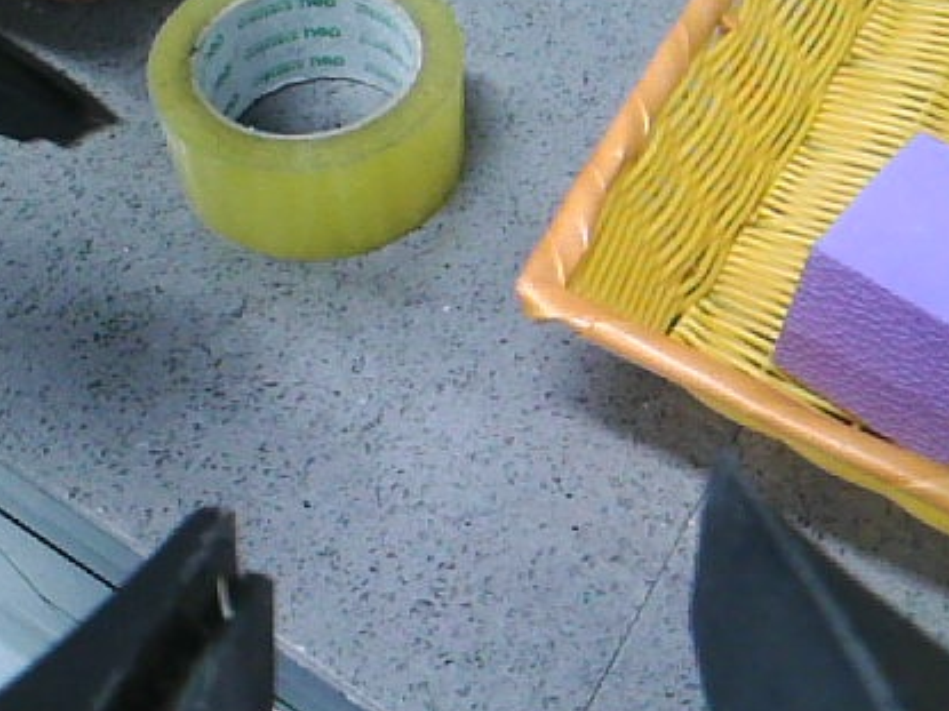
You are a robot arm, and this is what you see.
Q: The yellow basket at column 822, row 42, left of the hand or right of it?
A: Right.
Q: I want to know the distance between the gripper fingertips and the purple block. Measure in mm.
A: 229 millimeters.
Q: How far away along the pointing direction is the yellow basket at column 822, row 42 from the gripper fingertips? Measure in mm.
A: 336 millimeters.
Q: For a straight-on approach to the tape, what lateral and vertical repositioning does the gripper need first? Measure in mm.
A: Left: 70 millimeters; up: 9 millimeters.
